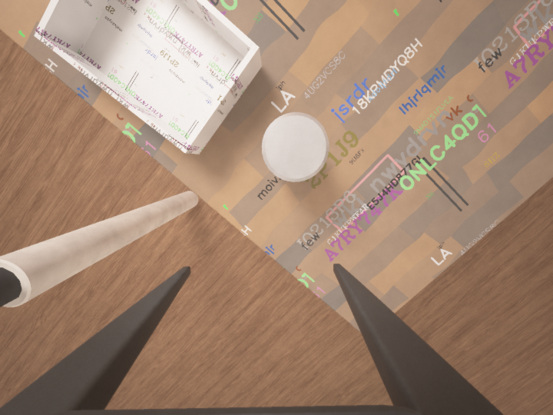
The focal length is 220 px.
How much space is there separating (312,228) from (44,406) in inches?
13.25

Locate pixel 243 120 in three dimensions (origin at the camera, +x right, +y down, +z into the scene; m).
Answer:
(-0.050, -0.133, 0.336)

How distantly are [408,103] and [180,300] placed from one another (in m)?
1.429

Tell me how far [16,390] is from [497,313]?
3.083 m

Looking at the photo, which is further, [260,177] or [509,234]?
[509,234]

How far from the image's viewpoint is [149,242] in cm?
123.2

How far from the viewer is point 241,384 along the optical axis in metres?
1.438

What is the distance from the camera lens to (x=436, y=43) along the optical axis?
31.4 cm

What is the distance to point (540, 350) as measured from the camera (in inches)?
54.40

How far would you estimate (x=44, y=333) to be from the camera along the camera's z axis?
1356 mm

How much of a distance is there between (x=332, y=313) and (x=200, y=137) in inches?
52.56

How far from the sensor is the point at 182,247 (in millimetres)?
1238

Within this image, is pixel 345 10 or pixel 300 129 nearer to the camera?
pixel 300 129

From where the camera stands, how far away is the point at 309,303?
131.3 centimetres

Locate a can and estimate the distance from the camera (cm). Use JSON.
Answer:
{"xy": [295, 147], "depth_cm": 23.8}

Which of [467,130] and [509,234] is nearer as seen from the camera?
[467,130]

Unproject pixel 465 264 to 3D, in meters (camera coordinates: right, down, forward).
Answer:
(1.075, 0.326, 1.259)

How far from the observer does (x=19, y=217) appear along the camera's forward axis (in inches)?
47.34

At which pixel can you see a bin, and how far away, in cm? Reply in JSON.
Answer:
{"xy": [157, 60], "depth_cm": 31.6}
